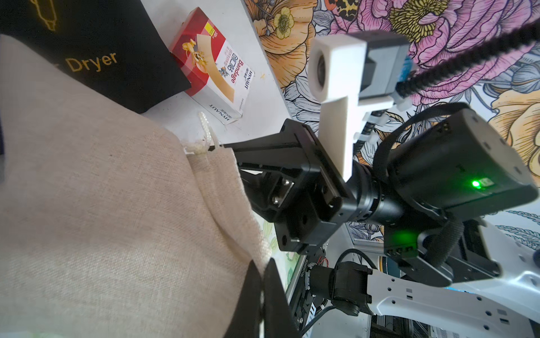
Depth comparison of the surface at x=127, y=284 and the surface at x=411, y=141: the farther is the surface at x=411, y=141.
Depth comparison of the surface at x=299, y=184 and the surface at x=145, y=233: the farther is the surface at x=299, y=184.
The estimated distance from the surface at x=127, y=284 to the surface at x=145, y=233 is 1.1 in.
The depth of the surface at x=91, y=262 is 4.2 in.
